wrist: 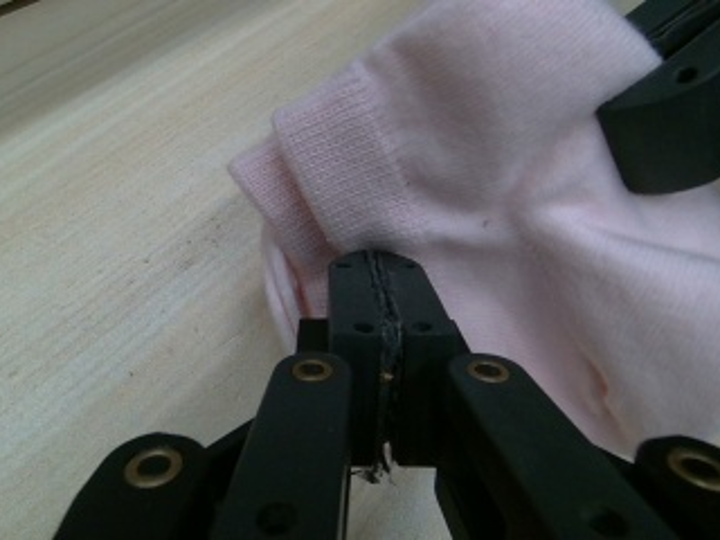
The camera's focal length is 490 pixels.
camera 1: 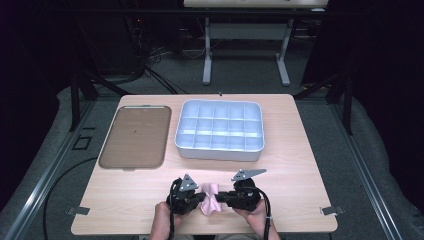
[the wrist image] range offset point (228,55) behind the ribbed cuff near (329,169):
2.4 inches
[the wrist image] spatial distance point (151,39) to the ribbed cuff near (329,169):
3.9 inches
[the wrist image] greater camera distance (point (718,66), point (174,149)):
point (174,149)
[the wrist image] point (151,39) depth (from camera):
6.0 inches
